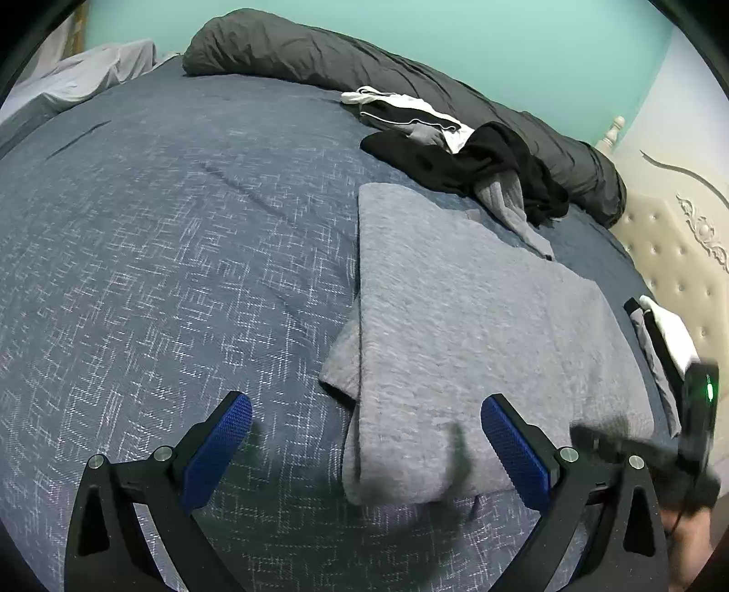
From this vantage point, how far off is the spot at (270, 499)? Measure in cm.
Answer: 11.2
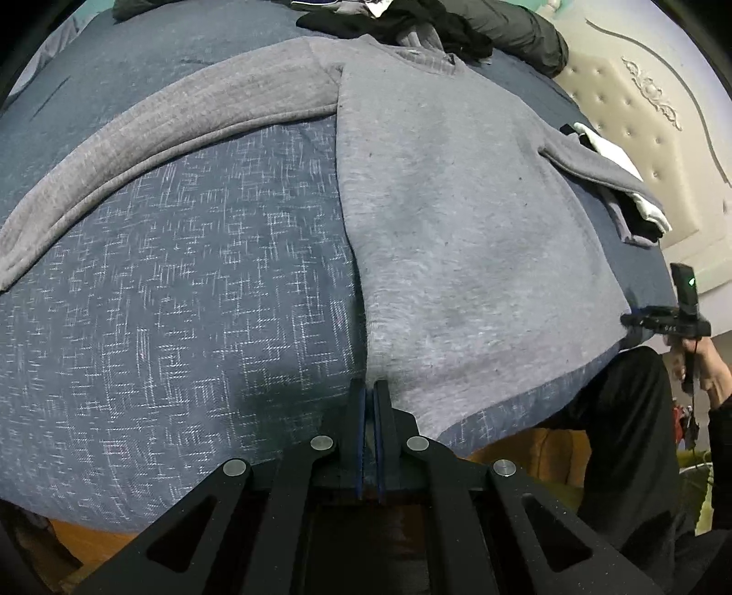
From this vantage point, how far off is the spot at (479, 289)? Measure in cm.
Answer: 20.9
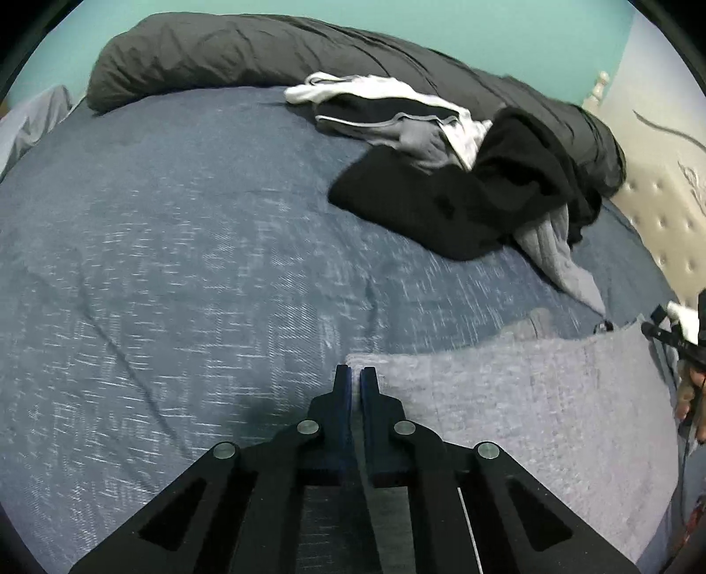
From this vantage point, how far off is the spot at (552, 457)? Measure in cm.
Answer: 12.0
